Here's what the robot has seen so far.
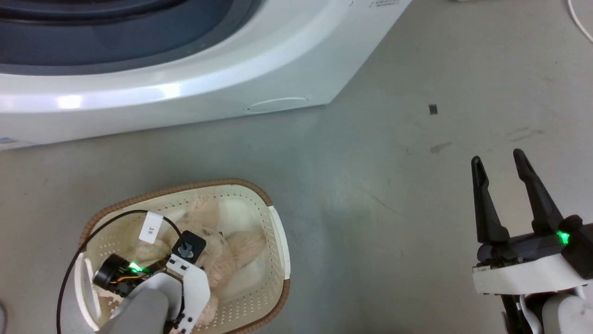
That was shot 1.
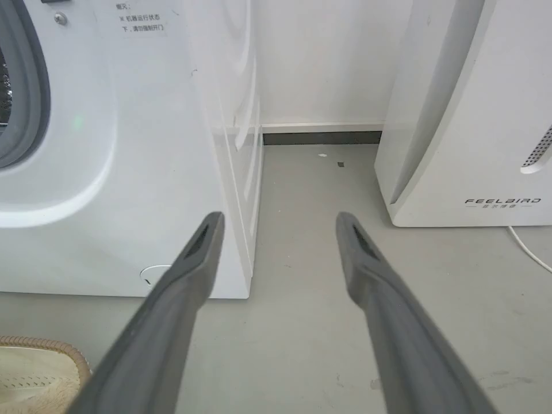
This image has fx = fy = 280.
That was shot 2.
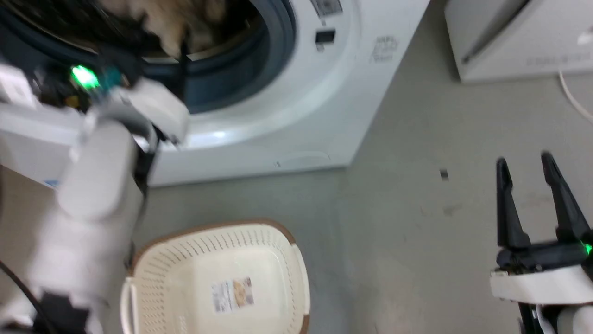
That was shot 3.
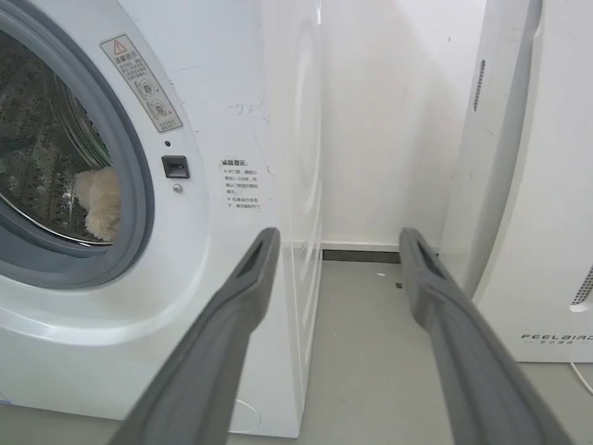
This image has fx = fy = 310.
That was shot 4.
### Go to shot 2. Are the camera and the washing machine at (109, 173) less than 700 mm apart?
yes

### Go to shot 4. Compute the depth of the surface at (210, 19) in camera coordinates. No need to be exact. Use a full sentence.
The depth of the surface at (210, 19) is 222 mm.

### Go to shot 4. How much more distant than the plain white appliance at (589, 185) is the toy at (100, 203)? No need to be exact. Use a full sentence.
From the viewpoint, the toy at (100, 203) is farther than the plain white appliance at (589, 185) by approximately 121 mm.

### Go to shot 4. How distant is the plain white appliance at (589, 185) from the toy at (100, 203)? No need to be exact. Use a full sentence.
From the toy at (100, 203) to the plain white appliance at (589, 185) it is 702 mm.

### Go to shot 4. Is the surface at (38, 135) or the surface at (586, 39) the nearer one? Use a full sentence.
In the comparison between the surface at (38, 135) and the surface at (586, 39), the closer to the camera is the surface at (586, 39).

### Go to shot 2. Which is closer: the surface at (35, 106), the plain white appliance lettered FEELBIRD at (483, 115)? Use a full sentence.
In the depth comparison of the surface at (35, 106) and the plain white appliance lettered FEELBIRD at (483, 115), the closer one is the surface at (35, 106).

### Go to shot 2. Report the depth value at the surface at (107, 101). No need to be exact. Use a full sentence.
The scene depth at the surface at (107, 101) is 255 mm.

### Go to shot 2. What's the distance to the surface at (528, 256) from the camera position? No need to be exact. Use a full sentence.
The distance between the camera and the surface at (528, 256) comes out to 567 mm.

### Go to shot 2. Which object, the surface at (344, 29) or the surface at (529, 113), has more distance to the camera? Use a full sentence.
Comparing how far the surface at (344, 29) and the surface at (529, 113) are from the camera, the farther is the surface at (344, 29).

